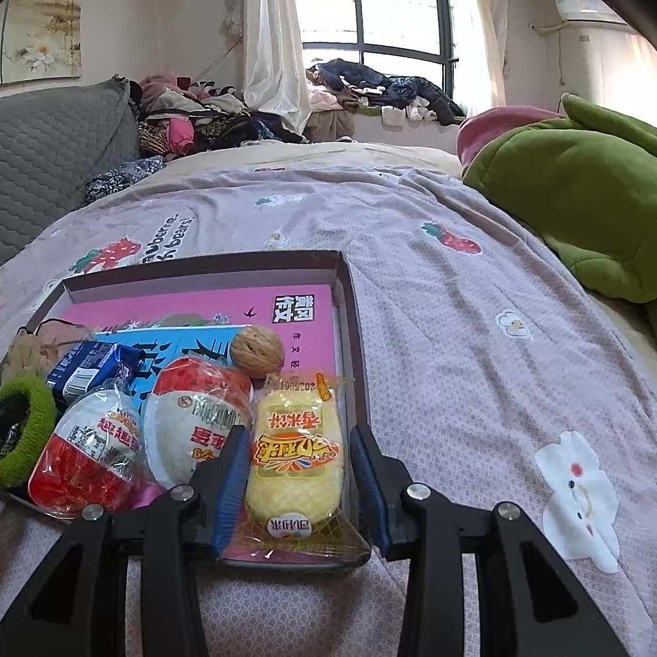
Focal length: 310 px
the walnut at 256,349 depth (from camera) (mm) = 178
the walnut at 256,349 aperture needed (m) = 0.03
